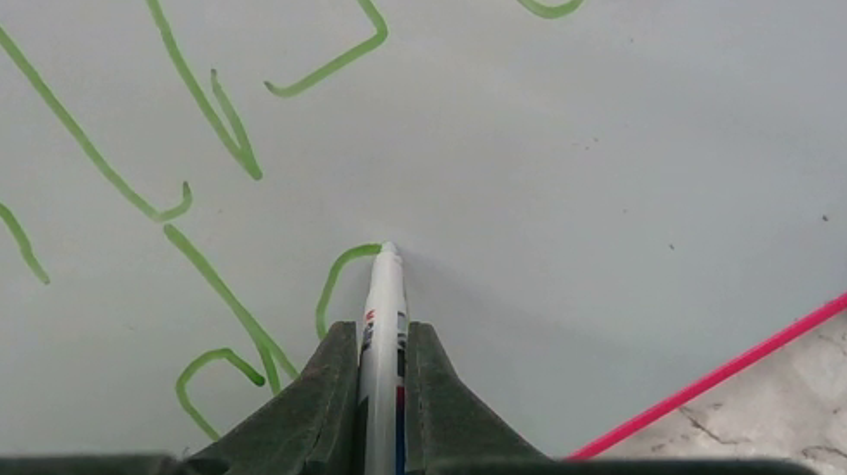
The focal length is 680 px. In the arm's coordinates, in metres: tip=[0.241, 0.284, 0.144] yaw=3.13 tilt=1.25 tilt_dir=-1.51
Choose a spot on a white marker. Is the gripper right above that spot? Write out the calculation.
White marker: pixel (386, 308)
Going straight down, the gripper lands at: (388, 342)
Error right in the picture ≈ -0.001 m
Error up in the picture ≈ 0.009 m
Picture right, in the arm's axes = (cos(yaw), sin(yaw)) = (cos(3.13), sin(3.13)) = (-1.000, 0.012)
Picture up, in the arm's axes = (-sin(yaw), cos(yaw)) = (-0.012, -1.000)
Move = error right · picture right + error up · picture up = -0.001 · (-1.000, 0.012) + 0.009 · (-0.012, -1.000) = (0.001, -0.009) m
Target = tip + move = (0.241, 0.284) + (0.001, -0.009) = (0.242, 0.275) m
Distance to move = √(0.001² + (-0.009)²) = 0.009 m
Lined up (within 0.02 m)? 0.009 < 0.02, so yes
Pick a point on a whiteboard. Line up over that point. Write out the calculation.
Whiteboard: pixel (636, 83)
Going straight down, the gripper lands at: (388, 342)
Error right in the picture ≈ 0.064 m
Error up in the picture ≈ 0.075 m
Picture right, in the arm's axes = (cos(yaw), sin(yaw)) = (cos(3.13), sin(3.13)) = (-1.000, 0.012)
Picture up, in the arm's axes = (-sin(yaw), cos(yaw)) = (-0.012, -1.000)
Move = error right · picture right + error up · picture up = 0.064 · (-1.000, 0.012) + 0.075 · (-0.012, -1.000) = (-0.065, -0.074) m
Target = tip + move = (0.241, 0.284) + (-0.065, -0.074) = (0.176, 0.210) m
Distance to move = √((-0.065)² + (-0.074)²) = 0.098 m
Already lined up (within 0.02 m)? 0.098 ≥ 0.02, so no
